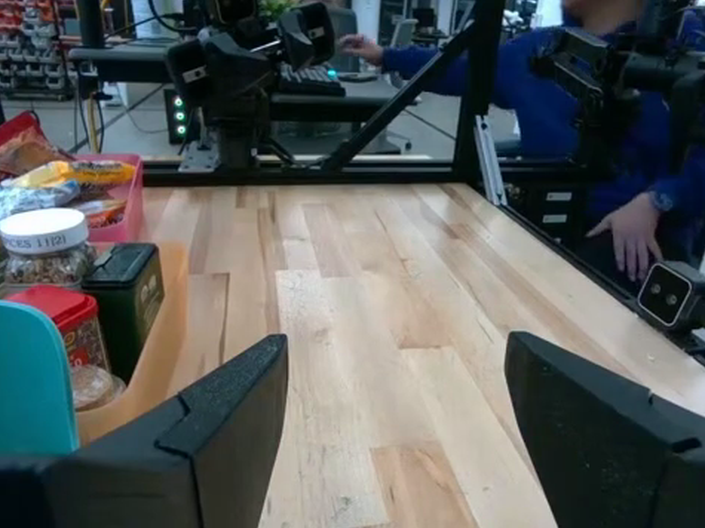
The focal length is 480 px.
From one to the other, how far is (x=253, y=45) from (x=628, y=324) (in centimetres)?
46.5

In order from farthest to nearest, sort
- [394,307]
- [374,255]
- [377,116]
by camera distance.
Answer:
[377,116], [374,255], [394,307]

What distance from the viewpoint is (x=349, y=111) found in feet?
3.845

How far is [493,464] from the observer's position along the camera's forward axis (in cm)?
27.5

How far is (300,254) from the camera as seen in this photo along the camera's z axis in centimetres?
51.9

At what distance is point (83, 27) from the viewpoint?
42.45 inches

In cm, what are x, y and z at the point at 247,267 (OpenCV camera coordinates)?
(-10.6, 0.4, 48.4)

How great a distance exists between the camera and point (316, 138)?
48.41 inches

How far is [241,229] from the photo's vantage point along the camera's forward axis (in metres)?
0.571

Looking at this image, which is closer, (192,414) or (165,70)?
(192,414)

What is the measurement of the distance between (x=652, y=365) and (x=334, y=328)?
249mm

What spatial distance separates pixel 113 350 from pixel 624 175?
85.5cm

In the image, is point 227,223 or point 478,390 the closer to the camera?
point 478,390

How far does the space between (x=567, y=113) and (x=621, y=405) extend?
90.4cm

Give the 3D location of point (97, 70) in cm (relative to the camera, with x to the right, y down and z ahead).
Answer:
(-57.6, -43.7, 108.3)

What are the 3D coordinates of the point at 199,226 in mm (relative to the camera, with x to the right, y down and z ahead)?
(-182, -45, 574)

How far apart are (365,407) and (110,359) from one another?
0.531 feet

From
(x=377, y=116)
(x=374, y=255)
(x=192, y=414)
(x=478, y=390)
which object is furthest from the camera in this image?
(x=377, y=116)

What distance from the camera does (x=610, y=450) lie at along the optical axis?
0.070m

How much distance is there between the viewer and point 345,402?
0.317m

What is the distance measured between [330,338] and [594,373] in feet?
1.010

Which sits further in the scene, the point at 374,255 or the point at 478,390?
the point at 374,255

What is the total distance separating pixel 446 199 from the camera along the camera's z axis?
0.704m
